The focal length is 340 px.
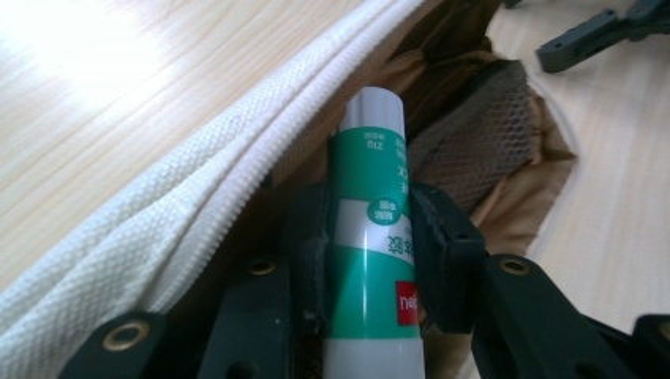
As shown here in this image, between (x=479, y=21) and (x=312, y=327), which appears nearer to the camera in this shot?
(x=312, y=327)

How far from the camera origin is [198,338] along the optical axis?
0.217 ft

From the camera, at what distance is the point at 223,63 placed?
21.3cm

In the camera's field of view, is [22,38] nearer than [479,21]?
No

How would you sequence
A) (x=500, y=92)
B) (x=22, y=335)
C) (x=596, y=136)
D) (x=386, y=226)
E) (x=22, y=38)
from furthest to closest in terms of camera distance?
(x=22, y=38) > (x=596, y=136) > (x=500, y=92) > (x=386, y=226) > (x=22, y=335)

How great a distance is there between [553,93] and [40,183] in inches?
11.51

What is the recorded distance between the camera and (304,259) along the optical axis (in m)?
0.074

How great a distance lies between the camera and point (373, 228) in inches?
3.48

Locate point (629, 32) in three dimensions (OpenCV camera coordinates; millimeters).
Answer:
(161, -86, 186)

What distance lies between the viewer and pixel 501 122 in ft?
0.527

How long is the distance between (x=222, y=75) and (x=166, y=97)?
35 mm

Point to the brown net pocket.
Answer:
(476, 133)

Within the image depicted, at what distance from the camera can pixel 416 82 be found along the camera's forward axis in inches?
7.26

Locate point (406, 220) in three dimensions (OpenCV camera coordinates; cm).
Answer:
(1.9, 0.8, 9.3)

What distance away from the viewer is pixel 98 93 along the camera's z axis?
7.83 inches

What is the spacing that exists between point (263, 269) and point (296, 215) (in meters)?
0.017

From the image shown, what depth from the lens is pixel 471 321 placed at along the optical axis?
0.252ft

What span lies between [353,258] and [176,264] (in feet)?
0.132
